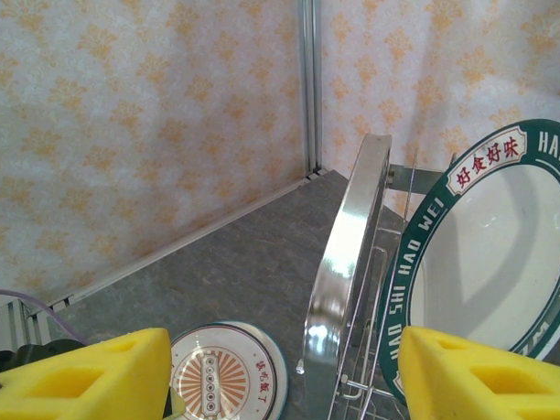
What's the distance between the point at [397, 90] and the green-rimmed plate @ [490, 268]? No need to be exact. Tell me briefly. -> 0.51 meters
Distance from camera: which is greater, the point at [397, 90] or the green-rimmed plate @ [490, 268]? Answer in a sentence. -> The point at [397, 90] is further.
what's the gap in depth from the point at [547, 267] to the point at [134, 287]
No need to be exact. Tell me briefly. -> 0.54 meters behind.
Find the distance between the point at [327, 51] and the camera. No need to be exact. Answer in a sentence. -> The camera is 0.75 meters from the point at [327, 51].
In this picture, how far from the camera is the point at [535, 141]? No need to be exact. Tell me briefly. -> Depth: 0.19 meters.
